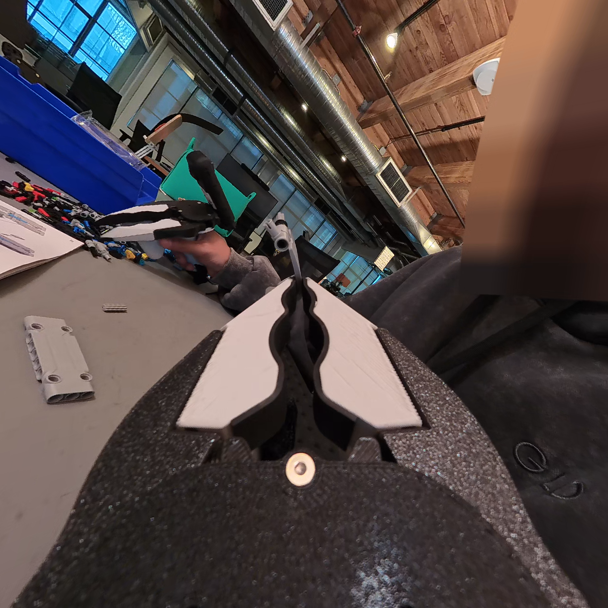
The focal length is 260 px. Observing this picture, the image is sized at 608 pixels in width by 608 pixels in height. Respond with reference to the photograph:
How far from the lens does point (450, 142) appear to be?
10.991 feet

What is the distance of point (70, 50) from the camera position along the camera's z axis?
449.5 cm

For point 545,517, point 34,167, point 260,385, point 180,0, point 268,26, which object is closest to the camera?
point 260,385

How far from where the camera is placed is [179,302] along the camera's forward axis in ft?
1.230

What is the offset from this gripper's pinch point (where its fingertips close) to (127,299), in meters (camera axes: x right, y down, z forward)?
(-0.200, 0.009, 0.137)

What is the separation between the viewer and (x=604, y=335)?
21.8 cm

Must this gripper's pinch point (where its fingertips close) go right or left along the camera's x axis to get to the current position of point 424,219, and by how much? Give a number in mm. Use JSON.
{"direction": "right", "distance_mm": 2272}

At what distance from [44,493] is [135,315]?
186 millimetres

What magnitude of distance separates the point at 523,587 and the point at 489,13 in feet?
11.704

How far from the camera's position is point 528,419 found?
0.704 feet

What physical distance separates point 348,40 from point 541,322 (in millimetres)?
4370

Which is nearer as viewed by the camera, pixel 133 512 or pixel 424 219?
pixel 133 512

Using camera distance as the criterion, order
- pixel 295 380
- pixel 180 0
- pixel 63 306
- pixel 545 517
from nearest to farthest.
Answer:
pixel 545 517 → pixel 63 306 → pixel 295 380 → pixel 180 0

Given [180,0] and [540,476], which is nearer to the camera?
[540,476]

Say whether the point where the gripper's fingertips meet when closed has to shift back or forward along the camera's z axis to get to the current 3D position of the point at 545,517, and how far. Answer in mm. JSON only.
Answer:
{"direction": "forward", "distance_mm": 29}

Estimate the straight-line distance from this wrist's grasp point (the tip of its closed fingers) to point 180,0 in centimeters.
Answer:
613.7

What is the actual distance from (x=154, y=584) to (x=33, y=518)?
12.5cm

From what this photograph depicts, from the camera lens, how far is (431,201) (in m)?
4.513

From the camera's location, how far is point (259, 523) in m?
0.044

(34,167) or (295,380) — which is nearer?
(295,380)

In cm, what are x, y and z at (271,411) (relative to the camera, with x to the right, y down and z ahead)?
(-0.9, 2.9, 6.9)

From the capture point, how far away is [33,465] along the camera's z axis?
0.398 ft

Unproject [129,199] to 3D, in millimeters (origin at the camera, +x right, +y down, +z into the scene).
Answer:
(-304, -182, 444)

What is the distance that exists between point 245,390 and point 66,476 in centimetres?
13.0

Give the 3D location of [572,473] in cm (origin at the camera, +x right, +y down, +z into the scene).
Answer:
(19.5, 12.3, 18.5)

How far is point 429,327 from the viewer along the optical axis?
12.48 inches
